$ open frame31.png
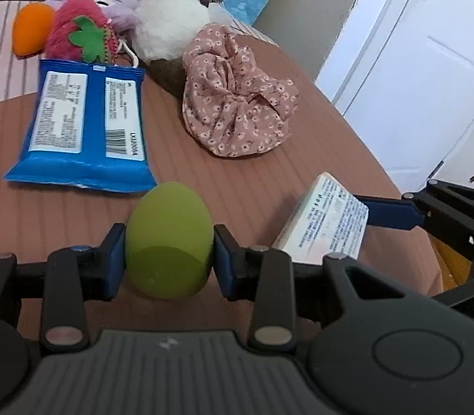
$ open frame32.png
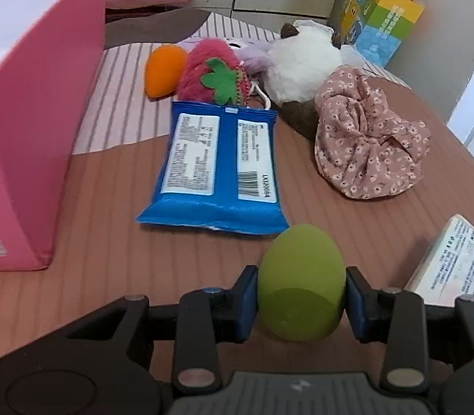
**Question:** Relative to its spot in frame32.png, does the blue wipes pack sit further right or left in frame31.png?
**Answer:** left

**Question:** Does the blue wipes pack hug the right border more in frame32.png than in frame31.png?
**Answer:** yes

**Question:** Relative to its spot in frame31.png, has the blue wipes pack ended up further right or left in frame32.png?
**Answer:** right

